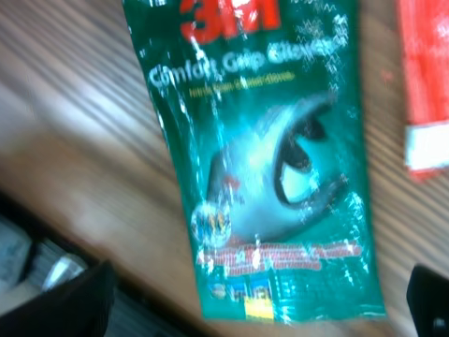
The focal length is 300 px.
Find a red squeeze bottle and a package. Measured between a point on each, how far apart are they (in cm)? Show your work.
Red squeeze bottle: pixel (429, 23), depth: about 16.0 cm
Package: pixel (249, 61), depth: about 17.7 cm
Offset in the image plane: about 9.8 cm
Depth offset = 17.7 - 16.0 = 1.7 cm
Total distance = sqrt(offset in the image plane^2 + depth offset^2) = sqrt(9.8^2 + 1.7^2) = 9.9 cm
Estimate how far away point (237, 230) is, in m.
0.214
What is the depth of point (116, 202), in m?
0.248
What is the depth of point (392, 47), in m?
0.175
